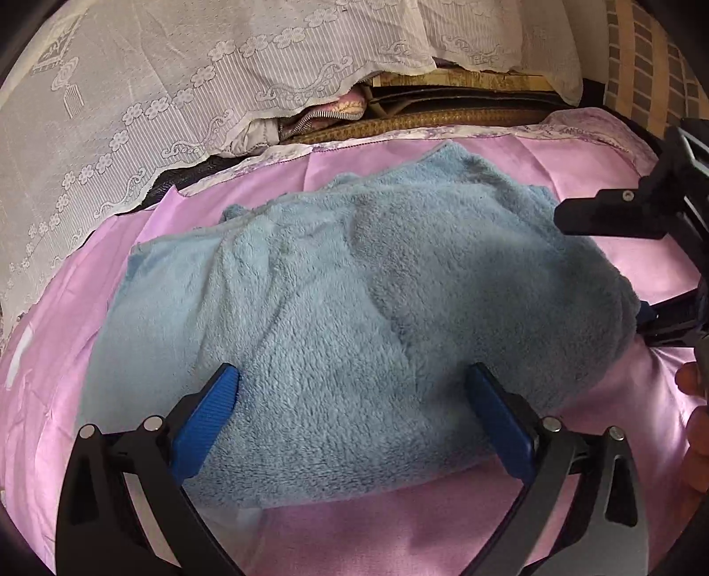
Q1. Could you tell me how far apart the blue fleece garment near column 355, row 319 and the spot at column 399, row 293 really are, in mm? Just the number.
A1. 24

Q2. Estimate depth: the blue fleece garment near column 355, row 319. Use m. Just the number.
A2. 0.119

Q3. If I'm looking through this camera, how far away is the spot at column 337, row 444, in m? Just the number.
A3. 0.088

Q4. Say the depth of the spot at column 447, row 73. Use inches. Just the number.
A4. 13.8

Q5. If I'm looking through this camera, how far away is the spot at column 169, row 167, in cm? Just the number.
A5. 41.0

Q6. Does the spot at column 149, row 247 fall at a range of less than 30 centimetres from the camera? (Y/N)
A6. Y.

